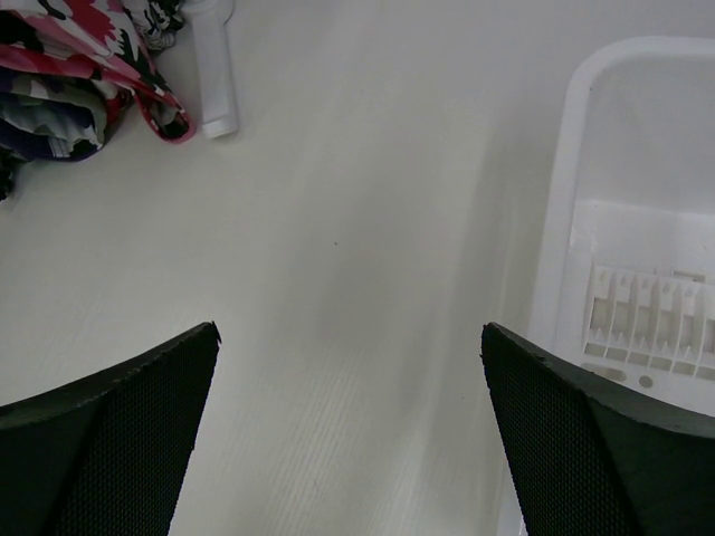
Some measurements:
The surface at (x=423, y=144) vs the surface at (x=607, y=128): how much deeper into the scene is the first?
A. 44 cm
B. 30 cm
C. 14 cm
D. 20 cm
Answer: C
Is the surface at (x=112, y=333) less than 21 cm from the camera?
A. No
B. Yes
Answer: A
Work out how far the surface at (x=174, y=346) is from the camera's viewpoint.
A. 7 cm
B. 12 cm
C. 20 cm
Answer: B
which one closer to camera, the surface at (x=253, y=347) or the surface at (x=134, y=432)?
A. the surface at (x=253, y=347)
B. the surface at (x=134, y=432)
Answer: B
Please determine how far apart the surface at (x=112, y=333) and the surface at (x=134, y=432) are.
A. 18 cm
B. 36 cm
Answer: B
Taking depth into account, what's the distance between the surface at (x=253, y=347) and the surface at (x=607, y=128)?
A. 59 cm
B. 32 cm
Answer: B
